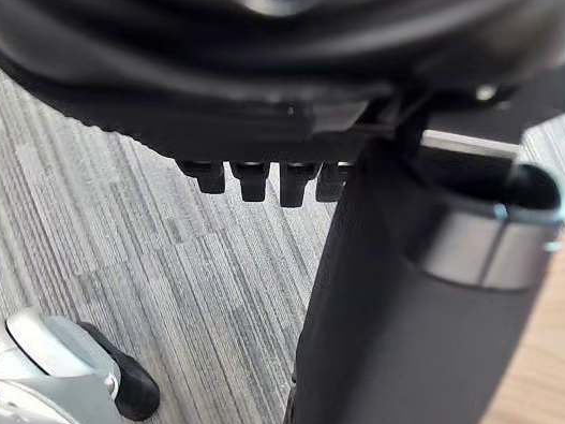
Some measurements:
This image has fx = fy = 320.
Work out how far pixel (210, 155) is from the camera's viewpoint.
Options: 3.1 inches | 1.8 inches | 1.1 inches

3.1 inches

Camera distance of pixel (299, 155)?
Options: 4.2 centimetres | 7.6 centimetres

7.6 centimetres

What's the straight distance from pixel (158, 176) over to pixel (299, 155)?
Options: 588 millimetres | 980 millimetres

588 millimetres

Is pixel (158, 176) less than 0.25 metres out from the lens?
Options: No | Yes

No

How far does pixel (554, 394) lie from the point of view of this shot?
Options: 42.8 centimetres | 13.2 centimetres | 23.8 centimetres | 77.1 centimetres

23.8 centimetres

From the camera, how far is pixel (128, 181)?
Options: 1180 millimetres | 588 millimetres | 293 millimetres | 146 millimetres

588 millimetres

